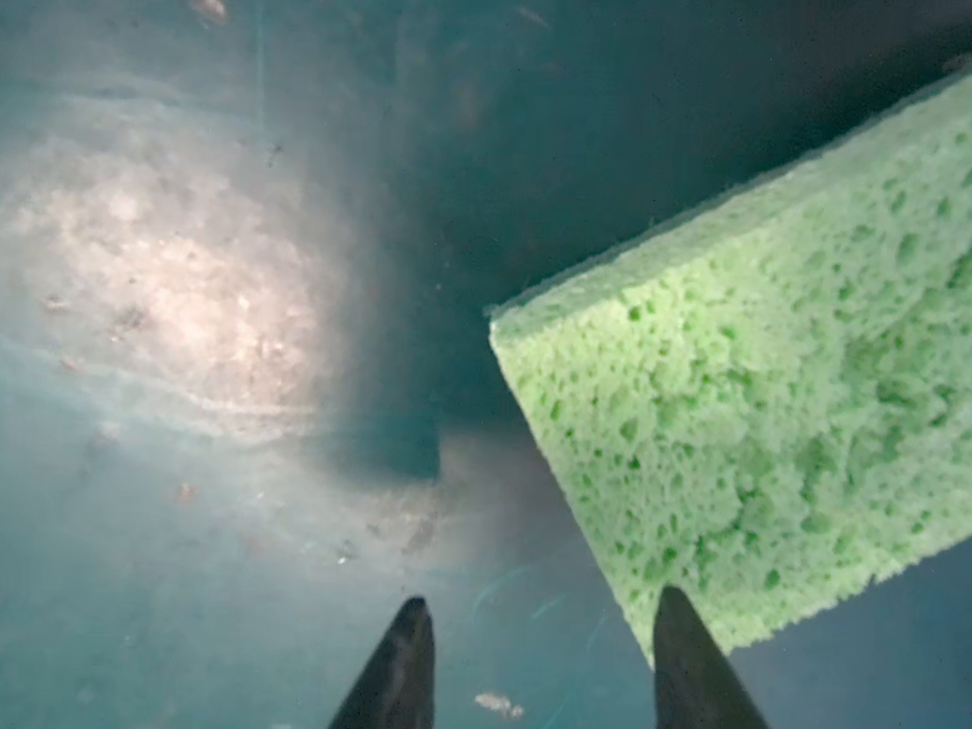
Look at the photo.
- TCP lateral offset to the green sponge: right 5 centimetres
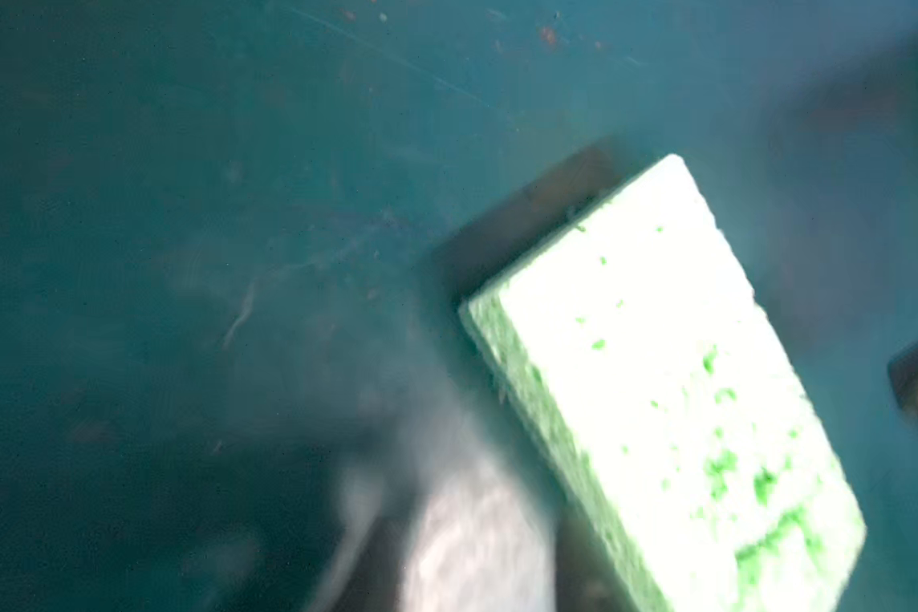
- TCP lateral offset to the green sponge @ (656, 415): right 4 centimetres
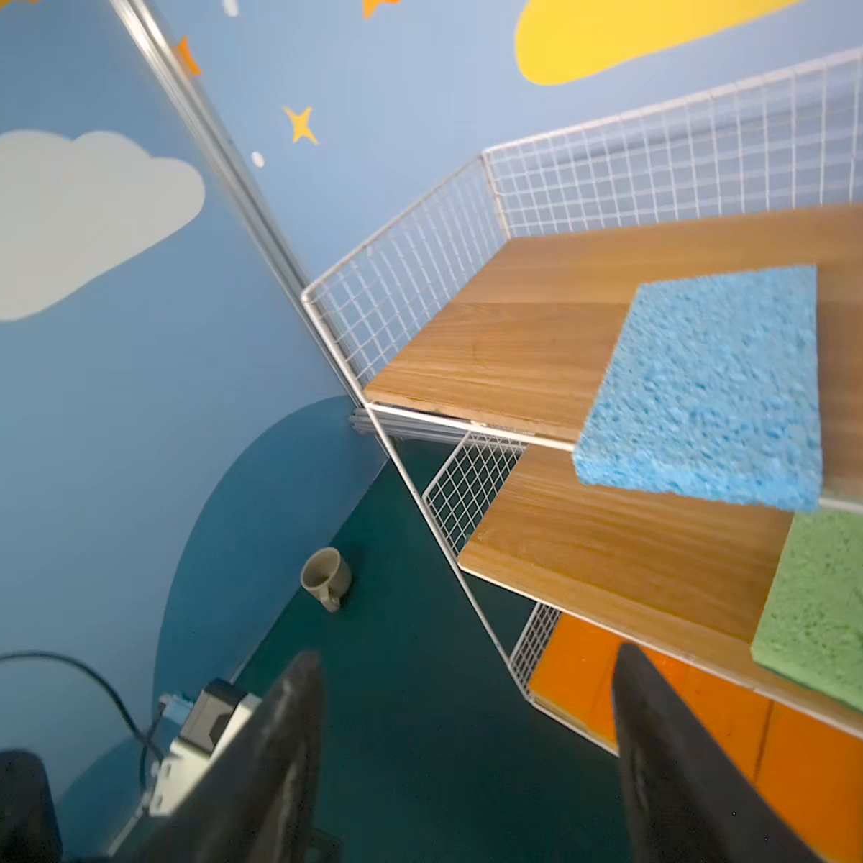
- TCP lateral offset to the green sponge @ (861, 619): right 20 centimetres
